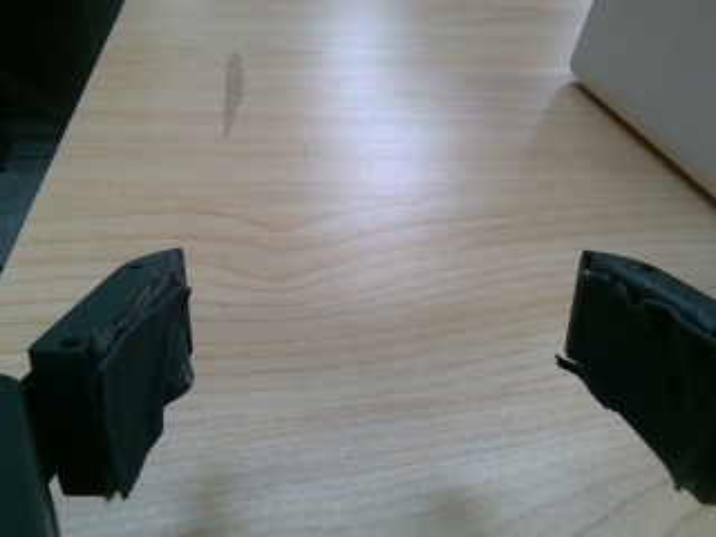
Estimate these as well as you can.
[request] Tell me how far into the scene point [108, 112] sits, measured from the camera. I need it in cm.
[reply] 22.7
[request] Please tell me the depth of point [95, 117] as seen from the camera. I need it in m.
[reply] 0.223
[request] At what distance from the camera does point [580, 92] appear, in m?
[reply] 0.310
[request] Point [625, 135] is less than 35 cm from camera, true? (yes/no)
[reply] yes
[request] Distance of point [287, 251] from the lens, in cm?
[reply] 17.8
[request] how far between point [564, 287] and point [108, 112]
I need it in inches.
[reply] 8.6
